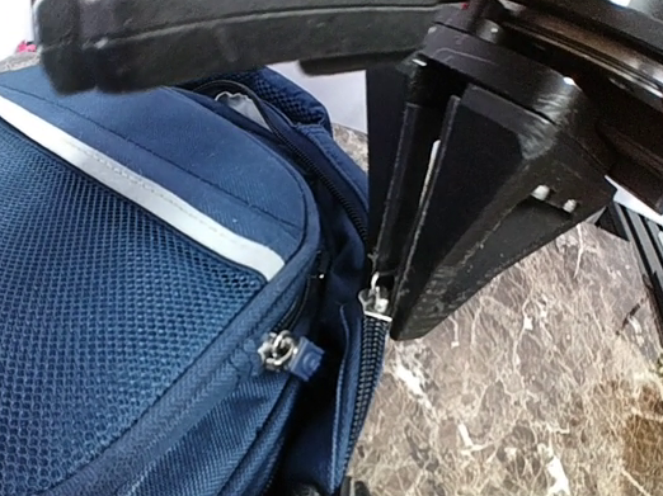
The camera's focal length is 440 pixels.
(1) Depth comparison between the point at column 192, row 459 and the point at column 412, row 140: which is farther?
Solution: the point at column 412, row 140
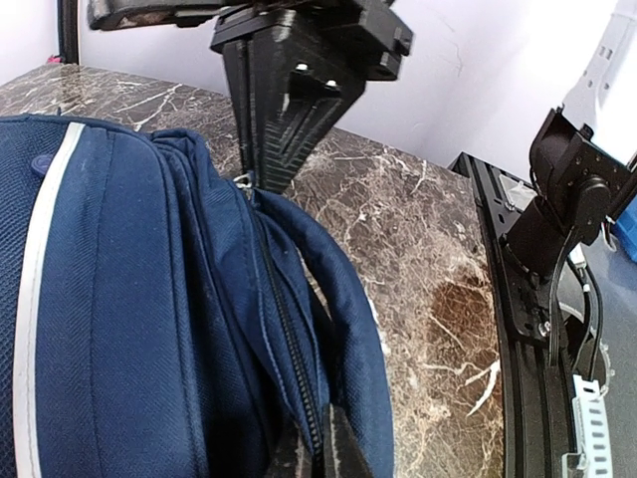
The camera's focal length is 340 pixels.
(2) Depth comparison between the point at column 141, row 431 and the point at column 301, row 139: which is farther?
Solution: the point at column 301, row 139
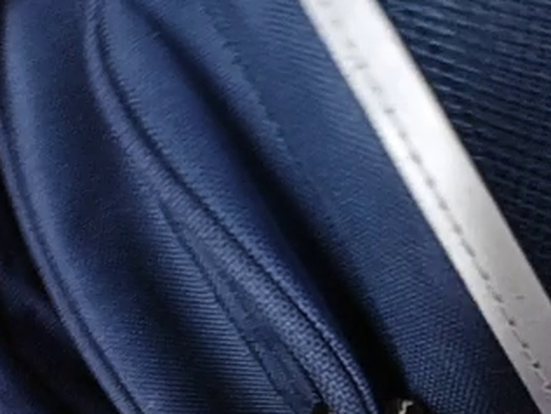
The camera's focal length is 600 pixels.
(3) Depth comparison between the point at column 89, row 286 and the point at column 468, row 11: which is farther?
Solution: the point at column 89, row 286
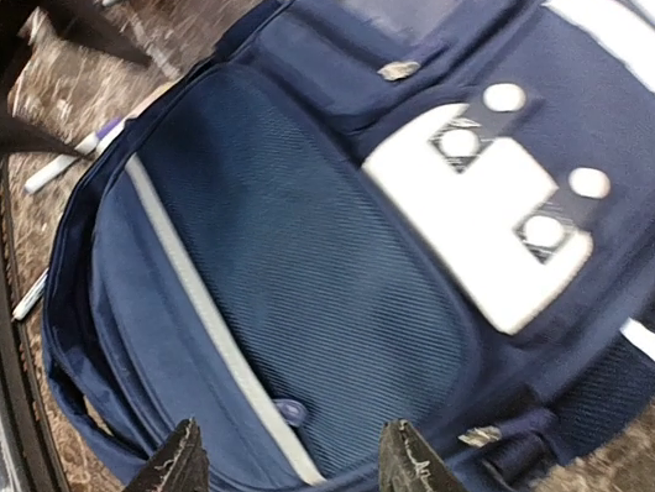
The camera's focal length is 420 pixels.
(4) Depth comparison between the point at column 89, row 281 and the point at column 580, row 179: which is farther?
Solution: the point at column 89, row 281
